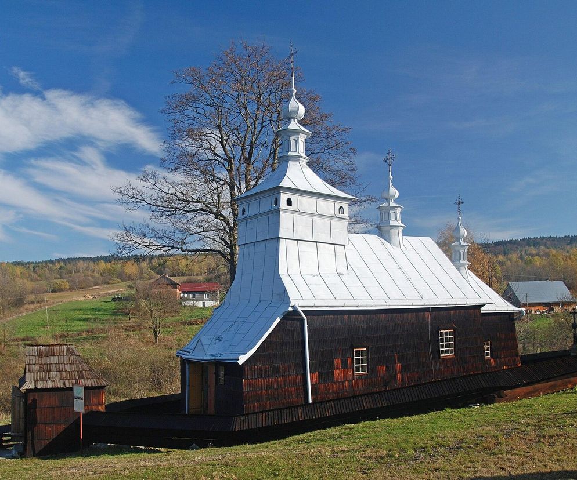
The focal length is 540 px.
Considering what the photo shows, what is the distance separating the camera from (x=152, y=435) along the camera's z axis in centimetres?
1339

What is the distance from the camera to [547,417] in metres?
12.1

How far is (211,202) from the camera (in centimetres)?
2211

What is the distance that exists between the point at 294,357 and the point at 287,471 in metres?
5.41

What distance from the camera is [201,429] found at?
41.8ft

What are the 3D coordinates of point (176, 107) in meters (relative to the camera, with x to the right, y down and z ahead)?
(-4.58, -5.44, 22.16)

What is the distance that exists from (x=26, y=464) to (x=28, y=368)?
2575mm

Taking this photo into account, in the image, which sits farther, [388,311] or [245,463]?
[388,311]

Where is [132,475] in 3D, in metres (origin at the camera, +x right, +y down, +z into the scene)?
(-2.83, 4.29, 9.82)

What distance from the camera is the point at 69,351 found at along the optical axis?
15250mm

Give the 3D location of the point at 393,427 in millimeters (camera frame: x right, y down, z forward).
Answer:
(2431, 4333, 12477)

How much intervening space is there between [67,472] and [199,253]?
1253 centimetres

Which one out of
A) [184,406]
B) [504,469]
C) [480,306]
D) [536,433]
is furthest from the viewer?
[480,306]

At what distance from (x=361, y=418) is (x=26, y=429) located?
8818 millimetres

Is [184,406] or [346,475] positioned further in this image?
[184,406]

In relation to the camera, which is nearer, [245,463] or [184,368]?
[245,463]

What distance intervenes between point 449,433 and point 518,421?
1901 millimetres

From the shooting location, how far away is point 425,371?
17.8 m

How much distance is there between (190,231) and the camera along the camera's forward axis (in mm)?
21969

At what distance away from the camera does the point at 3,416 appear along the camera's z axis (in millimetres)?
23156

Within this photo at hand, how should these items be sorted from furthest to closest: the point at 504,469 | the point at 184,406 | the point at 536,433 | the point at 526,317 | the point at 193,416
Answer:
the point at 526,317 → the point at 184,406 → the point at 193,416 → the point at 536,433 → the point at 504,469

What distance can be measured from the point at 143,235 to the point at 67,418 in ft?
29.0

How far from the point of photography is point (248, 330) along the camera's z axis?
1468cm
